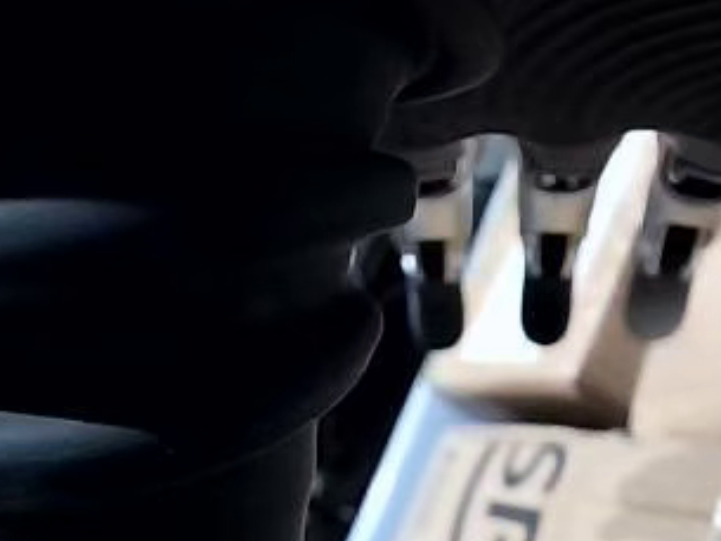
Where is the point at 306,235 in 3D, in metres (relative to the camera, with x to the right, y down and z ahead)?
(-0.004, -0.002, 0.056)

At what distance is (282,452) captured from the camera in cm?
6.5

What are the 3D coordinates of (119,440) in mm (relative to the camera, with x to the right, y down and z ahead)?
(-18, 13, 55)

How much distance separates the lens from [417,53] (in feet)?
0.202

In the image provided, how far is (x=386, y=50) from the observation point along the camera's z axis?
58 millimetres

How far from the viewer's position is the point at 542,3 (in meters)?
0.073

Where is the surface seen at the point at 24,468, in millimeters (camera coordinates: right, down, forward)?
(-24, 14, 53)

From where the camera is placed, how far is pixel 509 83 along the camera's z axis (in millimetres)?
88

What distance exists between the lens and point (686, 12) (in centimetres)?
7.4

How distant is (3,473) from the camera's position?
0.053 metres

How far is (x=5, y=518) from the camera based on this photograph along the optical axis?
5.6cm

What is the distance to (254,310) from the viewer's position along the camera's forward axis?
0.057 metres
